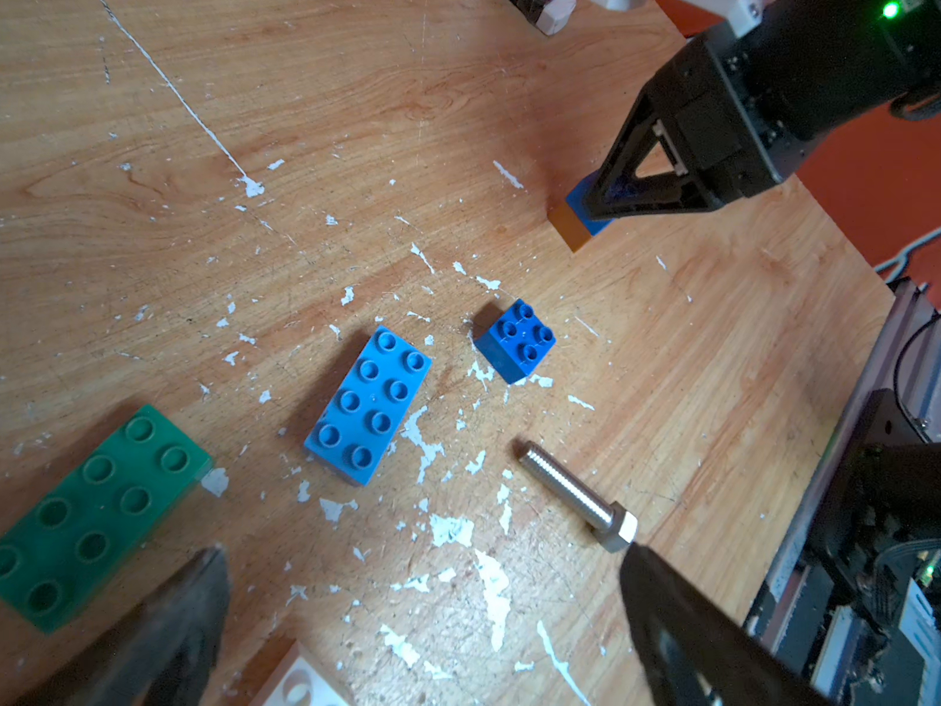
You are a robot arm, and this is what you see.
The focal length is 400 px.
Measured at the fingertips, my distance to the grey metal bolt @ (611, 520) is 149 millimeters.
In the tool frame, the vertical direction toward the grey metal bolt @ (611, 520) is down.
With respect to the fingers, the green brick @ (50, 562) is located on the left.
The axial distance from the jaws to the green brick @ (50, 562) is 22 millimeters.
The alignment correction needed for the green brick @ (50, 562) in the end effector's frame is 120 millimeters to the left and 30 millimeters down.
